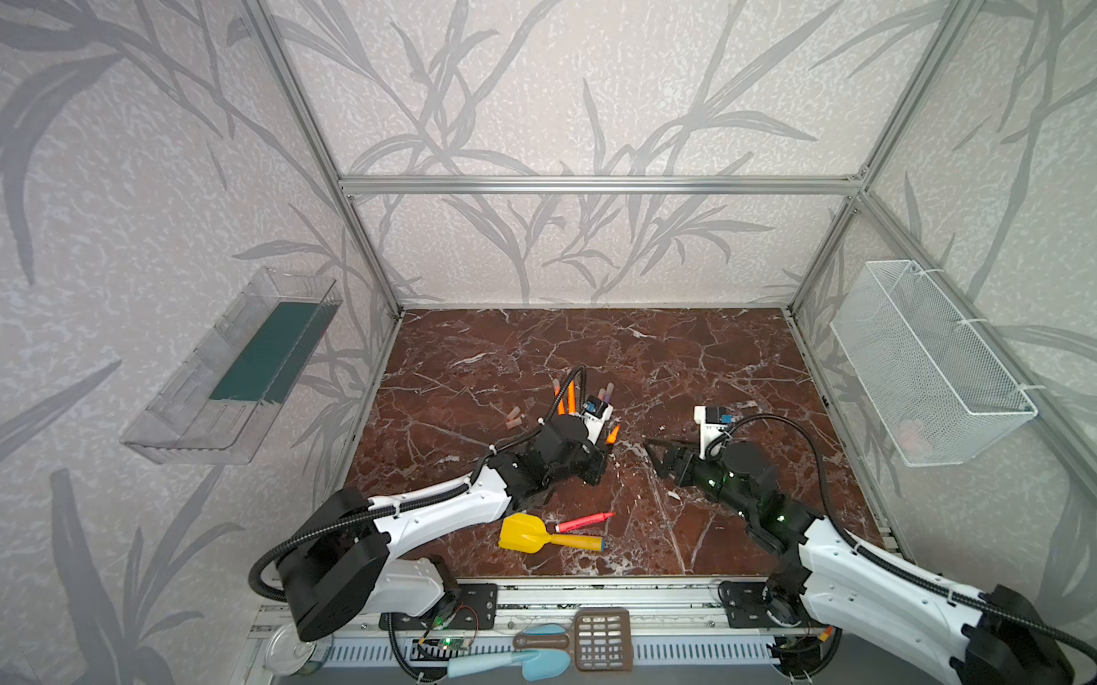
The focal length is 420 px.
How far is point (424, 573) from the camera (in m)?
0.611
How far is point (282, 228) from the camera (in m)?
0.816
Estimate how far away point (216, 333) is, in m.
0.663
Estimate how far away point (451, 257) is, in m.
1.146
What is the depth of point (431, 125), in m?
0.884
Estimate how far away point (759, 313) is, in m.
1.230
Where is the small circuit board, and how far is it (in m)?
(454, 640), 0.722 m
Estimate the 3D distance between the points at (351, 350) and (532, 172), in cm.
63.2
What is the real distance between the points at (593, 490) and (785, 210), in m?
0.820
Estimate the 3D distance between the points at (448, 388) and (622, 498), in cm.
50.3
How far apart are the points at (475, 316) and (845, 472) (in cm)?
100.1
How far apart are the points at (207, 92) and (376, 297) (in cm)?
59.6
